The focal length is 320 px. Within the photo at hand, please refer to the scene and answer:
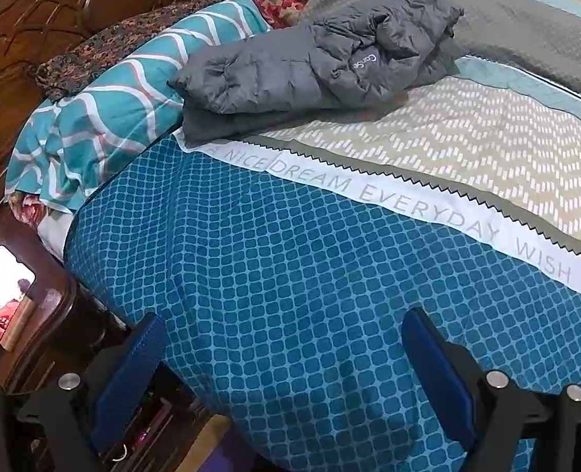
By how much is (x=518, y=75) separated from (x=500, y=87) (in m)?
0.069

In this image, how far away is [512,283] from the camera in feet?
0.722

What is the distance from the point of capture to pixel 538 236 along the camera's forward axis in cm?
23.8

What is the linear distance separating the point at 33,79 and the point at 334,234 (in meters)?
0.747

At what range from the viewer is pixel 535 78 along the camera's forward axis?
0.399m

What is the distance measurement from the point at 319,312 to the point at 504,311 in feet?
0.498

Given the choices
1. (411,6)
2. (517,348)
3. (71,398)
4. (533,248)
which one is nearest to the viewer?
(71,398)

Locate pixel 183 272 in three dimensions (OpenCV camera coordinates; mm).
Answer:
(-99, 34, 284)

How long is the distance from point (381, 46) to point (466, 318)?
1.167 feet

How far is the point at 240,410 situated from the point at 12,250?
0.505m

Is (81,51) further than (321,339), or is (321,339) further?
(81,51)

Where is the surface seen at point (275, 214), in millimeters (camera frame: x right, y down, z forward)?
(-15, -22, 323)

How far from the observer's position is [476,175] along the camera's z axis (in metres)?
0.296

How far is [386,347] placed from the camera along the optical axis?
21.2 cm

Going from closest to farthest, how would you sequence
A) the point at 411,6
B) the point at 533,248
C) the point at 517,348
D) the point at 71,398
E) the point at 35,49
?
the point at 71,398
the point at 517,348
the point at 533,248
the point at 411,6
the point at 35,49

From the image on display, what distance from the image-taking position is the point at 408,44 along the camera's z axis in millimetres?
350

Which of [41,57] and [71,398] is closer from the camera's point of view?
[71,398]

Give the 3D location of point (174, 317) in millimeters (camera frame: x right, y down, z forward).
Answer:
(-102, 73, 265)

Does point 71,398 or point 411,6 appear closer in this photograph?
point 71,398

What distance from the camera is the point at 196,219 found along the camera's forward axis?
12.93 inches

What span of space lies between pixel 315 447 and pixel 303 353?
2.85 inches

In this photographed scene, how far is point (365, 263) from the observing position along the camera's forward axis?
0.868 ft

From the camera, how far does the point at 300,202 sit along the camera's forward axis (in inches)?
12.81
